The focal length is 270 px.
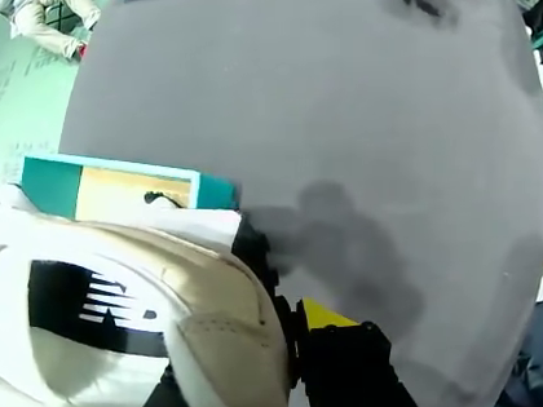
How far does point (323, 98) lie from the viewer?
1.216 feet

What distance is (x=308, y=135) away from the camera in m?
0.37

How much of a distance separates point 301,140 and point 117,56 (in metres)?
0.39

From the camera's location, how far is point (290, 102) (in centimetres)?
37.5

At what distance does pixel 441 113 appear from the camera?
0.35 meters

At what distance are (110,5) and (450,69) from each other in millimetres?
705

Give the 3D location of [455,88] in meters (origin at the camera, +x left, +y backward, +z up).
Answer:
(-0.302, -0.349, 0.192)

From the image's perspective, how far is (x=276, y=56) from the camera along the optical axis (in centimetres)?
37.8

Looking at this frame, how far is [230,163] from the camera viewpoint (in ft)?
1.25

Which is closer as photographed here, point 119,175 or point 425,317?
point 425,317

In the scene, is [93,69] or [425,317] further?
[93,69]

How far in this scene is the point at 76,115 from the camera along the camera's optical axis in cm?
41.0

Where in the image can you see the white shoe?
(107,318)

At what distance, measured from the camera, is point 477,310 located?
34.1cm

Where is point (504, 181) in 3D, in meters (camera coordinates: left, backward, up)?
(-0.394, -0.339, 0.037)

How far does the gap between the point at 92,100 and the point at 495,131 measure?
72.8cm

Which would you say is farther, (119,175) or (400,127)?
(119,175)

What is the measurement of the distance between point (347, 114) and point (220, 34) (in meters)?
0.25
